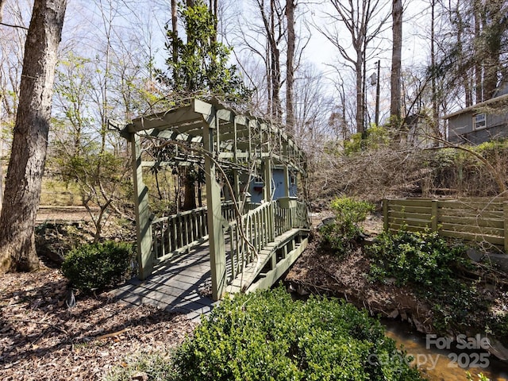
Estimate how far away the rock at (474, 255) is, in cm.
475.6
